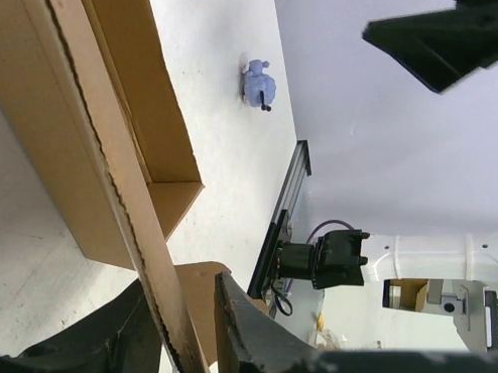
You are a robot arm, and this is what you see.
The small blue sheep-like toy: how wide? 4.2 cm
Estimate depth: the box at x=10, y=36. 17.2 cm
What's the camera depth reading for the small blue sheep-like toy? 50.1 cm
